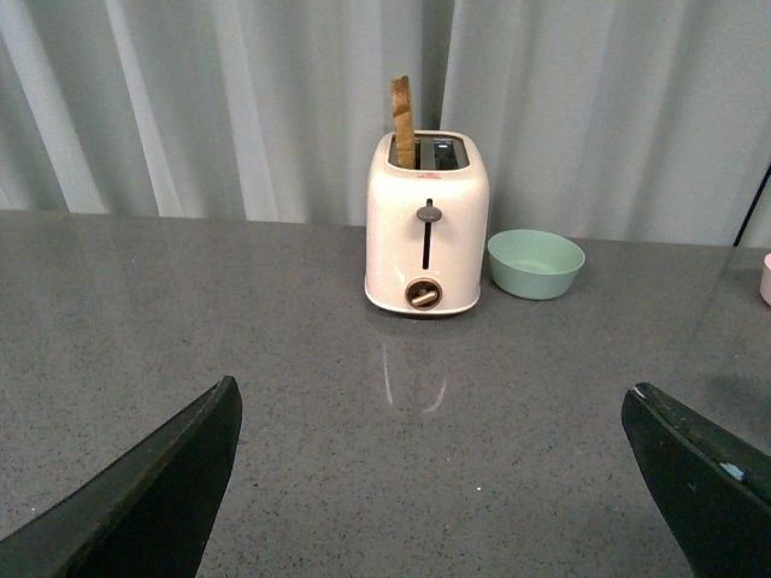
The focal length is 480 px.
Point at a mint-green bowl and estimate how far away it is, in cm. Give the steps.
Location: (536, 276)
Edges: (490, 264), (582, 264)
Span in pixels = 582 − 490 = 92 px
Actual span ≈ 11.2 cm
Distance from the camera = focal length × actual span ÷ span in pixels = 480 × 11.2 ÷ 92 = 58.4 cm
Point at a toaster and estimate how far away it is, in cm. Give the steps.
Location: (427, 210)
Edges: (366, 220), (485, 225)
Span in pixels = √((485 − 366)² + (225 − 220)²) = 119 px
Actual span ≈ 12.4 cm
Distance from the camera = focal length × actual span ÷ span in pixels = 480 × 12.4 ÷ 119 = 50.0 cm
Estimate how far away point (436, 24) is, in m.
0.616
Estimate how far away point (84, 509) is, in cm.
6.4
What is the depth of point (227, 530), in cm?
33.4
